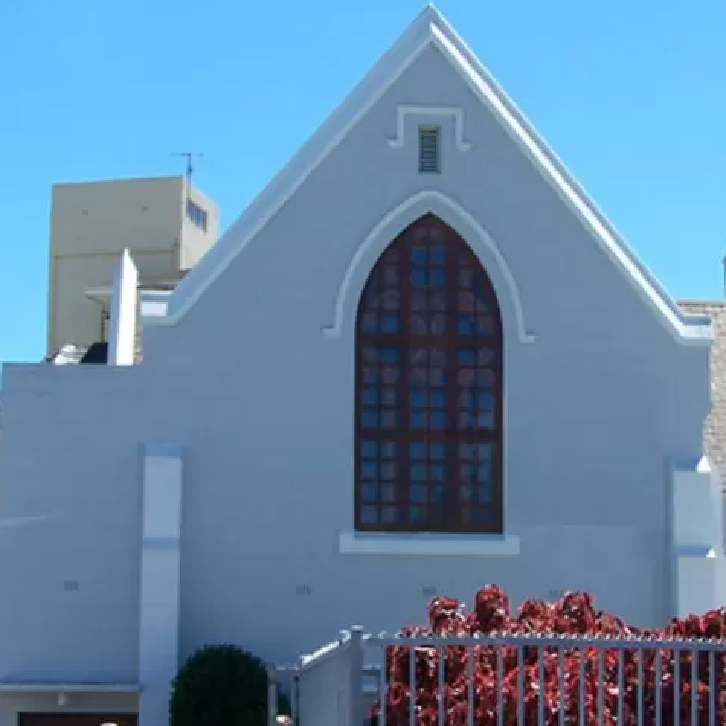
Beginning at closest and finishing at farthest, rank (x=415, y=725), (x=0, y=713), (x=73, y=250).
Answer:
(x=415, y=725), (x=0, y=713), (x=73, y=250)

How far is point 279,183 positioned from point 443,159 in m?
2.36

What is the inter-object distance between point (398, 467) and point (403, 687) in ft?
49.8

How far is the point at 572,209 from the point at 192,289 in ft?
18.2

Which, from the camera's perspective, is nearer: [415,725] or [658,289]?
[415,725]

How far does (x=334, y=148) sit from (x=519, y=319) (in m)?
3.57

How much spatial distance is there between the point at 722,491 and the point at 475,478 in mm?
4788

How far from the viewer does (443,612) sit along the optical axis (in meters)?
13.0

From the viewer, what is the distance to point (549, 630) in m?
13.0

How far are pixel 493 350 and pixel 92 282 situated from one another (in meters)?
32.0

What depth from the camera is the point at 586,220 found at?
85.5 feet

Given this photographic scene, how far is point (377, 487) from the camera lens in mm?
25354

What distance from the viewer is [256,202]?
84.5 ft

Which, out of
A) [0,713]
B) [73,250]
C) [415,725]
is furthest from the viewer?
[73,250]

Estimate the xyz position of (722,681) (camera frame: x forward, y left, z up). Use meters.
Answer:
(11.02, -2.20, -1.95)

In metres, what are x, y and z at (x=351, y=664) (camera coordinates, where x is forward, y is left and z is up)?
(9.13, 0.06, -1.51)

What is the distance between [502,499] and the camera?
2535cm

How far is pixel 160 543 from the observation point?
80.7 ft

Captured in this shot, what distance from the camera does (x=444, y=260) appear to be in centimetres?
2593

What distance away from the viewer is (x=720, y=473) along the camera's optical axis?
28.3 metres

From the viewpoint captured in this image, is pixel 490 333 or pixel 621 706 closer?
pixel 621 706

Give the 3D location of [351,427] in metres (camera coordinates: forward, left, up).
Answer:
(25.19, 0.16, -0.90)

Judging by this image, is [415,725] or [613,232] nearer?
[415,725]
